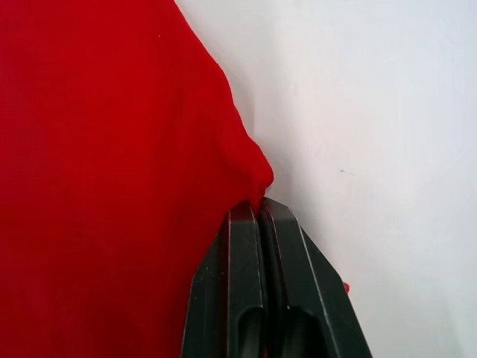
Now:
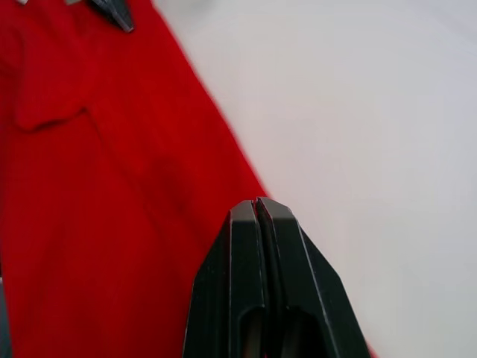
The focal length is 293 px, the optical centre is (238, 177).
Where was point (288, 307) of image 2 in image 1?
on the gripper
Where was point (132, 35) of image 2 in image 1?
out of view
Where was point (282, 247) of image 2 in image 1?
on the gripper
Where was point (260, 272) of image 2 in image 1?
on the gripper
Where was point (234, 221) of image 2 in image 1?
on the gripper
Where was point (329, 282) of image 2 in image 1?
on the gripper
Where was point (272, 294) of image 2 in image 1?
on the gripper
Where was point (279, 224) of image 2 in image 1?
on the gripper
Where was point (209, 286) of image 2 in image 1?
on the gripper
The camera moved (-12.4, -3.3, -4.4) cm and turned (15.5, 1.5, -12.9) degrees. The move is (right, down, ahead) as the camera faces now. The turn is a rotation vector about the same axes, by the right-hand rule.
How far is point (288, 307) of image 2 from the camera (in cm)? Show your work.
Same point in image 1: it moves with the camera, so can't triangulate
Depth by eye ≈ 5.5 cm
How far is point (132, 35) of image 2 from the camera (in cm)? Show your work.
Same point in image 1: out of view, so can't triangulate
Depth by eye ≈ 24.3 cm
